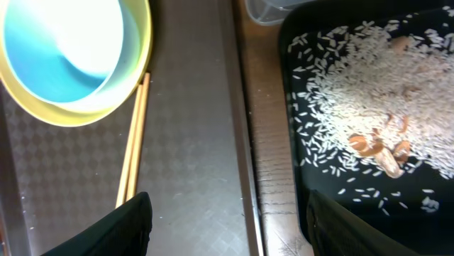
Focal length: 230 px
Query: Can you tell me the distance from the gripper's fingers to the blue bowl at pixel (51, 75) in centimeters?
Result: approx. 23.5 cm
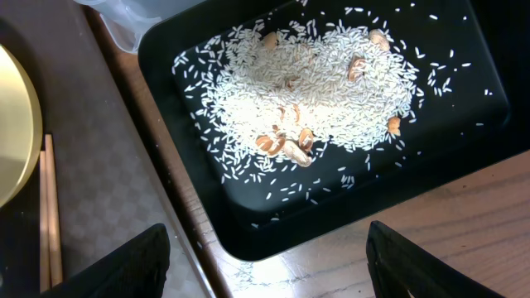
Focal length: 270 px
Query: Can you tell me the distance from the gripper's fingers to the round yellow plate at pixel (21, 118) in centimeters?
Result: approx. 25.5 cm
